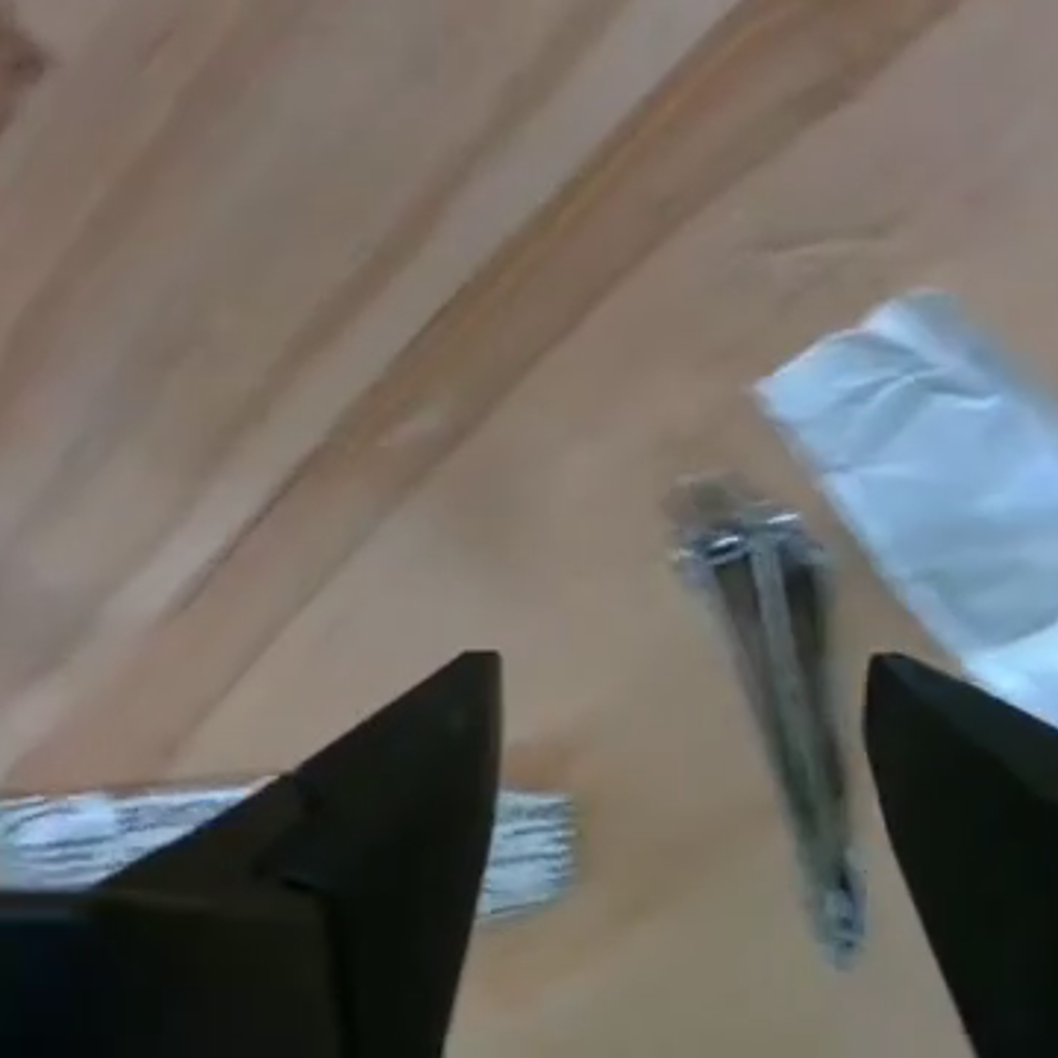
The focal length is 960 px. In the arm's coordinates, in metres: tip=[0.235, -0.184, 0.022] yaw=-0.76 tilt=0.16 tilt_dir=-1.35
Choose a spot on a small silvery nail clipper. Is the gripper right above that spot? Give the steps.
Small silvery nail clipper: pixel (750, 559)
Where the gripper would land: (649, 622)
Gap right in the image ~ 0.012 m
Gap up in the image ~ 0.009 m
Image right, in the arm's axes = (cos(yaw), sin(yaw)) = (cos(-0.76), sin(-0.76)) = (0.725, -0.689)
Image up, in the arm's axes = (-sin(yaw), cos(yaw)) = (0.689, 0.725)
Move = gap right * image right + gap up * image up = 0.012 * (0.725, -0.689) + 0.009 * (0.689, 0.725) = (0.015, -0.002) m
Target = tip + move = (0.235, -0.184) + (0.015, -0.002) = (0.250, -0.186) m
Distance to move = sqrt(0.015**2 + (-0.002)**2) = 0.015 m
Lined up (within 0.02 m)? 0.015 < 0.02, so yes
